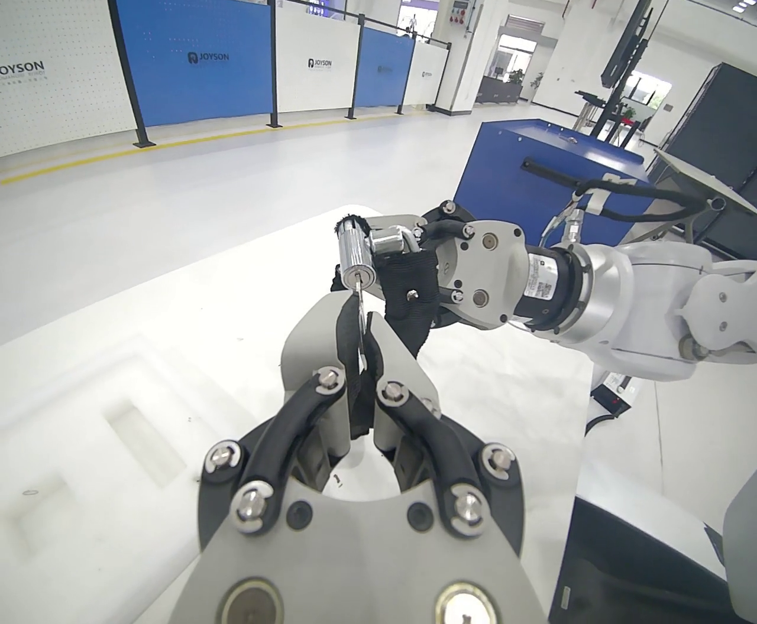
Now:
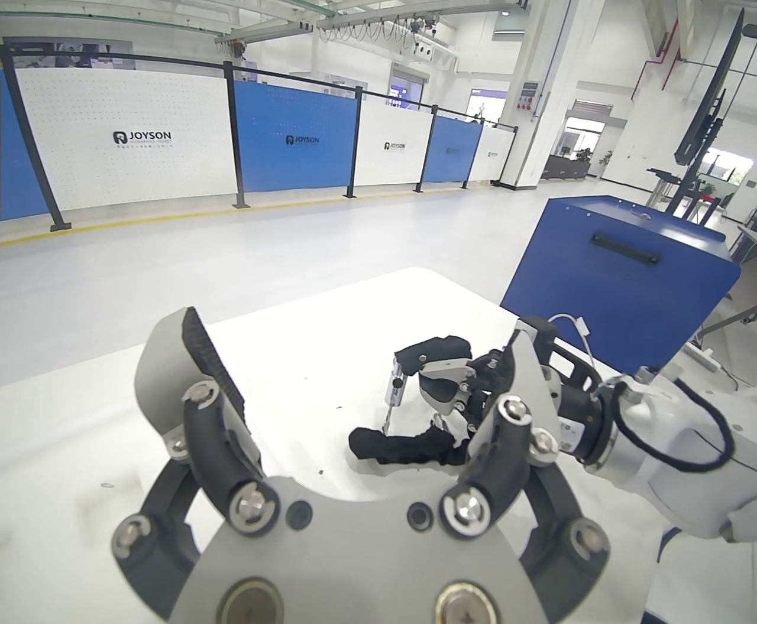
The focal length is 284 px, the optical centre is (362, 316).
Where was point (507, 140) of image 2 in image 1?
[440, 58]
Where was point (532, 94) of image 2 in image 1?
[465, 6]
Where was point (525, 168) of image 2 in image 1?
[460, 90]
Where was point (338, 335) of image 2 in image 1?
[273, 287]
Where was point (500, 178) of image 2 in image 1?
[435, 102]
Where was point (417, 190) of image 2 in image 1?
[350, 116]
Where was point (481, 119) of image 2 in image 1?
[413, 33]
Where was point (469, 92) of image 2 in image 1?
[399, 2]
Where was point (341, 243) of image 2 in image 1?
[271, 182]
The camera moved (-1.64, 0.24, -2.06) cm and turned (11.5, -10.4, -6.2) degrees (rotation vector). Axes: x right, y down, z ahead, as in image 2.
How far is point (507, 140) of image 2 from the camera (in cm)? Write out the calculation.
Same point in image 1: (440, 58)
Lens distortion: too large to triangulate
Depth ≈ 481.5 cm
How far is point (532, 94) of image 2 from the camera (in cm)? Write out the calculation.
Same point in image 1: (465, 6)
Lens distortion: too large to triangulate
Depth ≈ 422.3 cm
